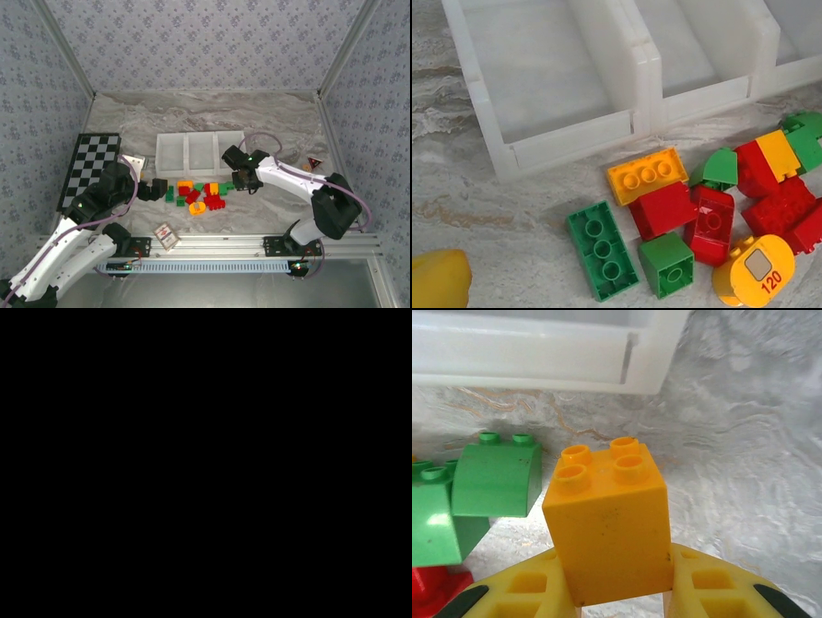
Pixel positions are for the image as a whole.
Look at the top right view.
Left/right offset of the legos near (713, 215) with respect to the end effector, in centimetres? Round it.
right 5 cm

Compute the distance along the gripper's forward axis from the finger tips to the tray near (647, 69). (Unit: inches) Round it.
7 in

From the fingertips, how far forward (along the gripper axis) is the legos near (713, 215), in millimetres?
168 mm

